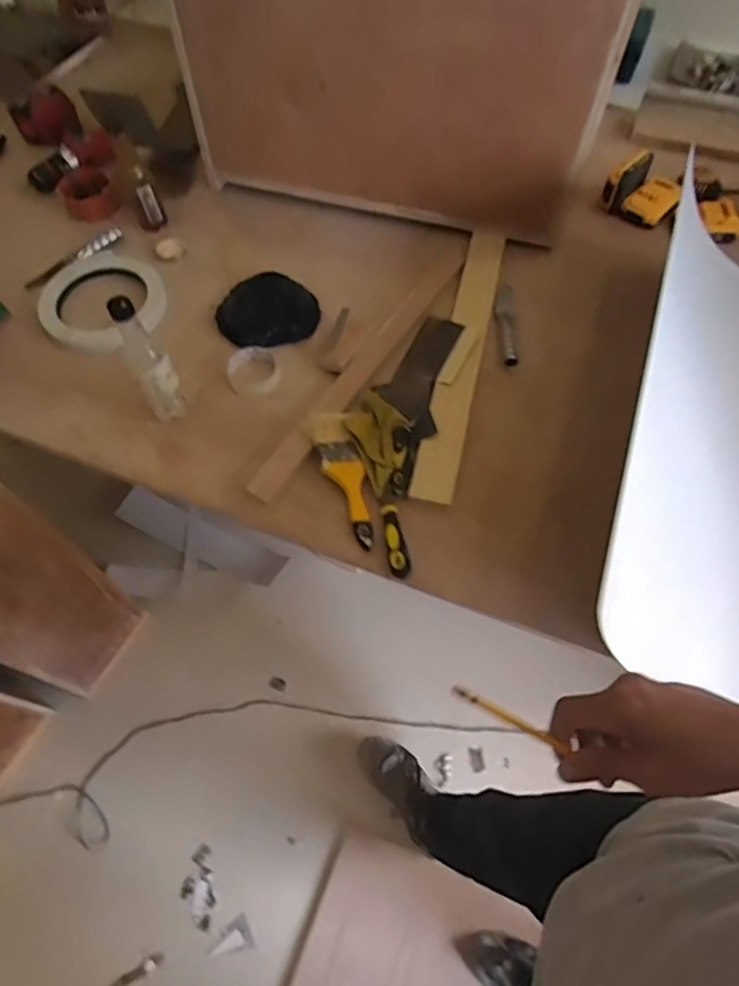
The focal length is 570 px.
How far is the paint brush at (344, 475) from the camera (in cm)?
80.2
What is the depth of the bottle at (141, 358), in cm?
80.4
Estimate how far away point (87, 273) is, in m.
0.978
